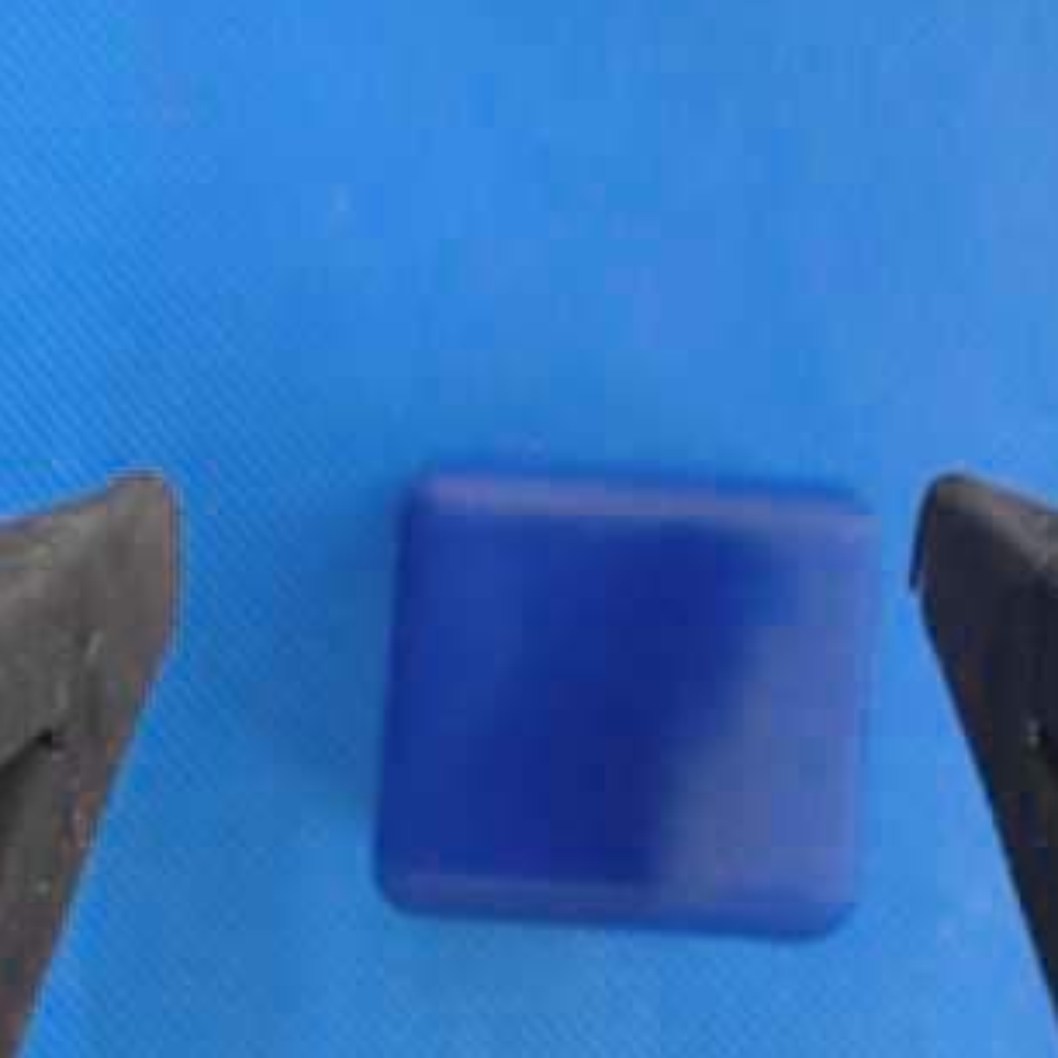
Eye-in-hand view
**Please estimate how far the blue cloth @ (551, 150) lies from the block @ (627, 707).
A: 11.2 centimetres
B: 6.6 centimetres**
B

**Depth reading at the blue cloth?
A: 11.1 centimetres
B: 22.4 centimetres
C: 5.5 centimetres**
B

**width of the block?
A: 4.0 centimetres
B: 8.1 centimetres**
A

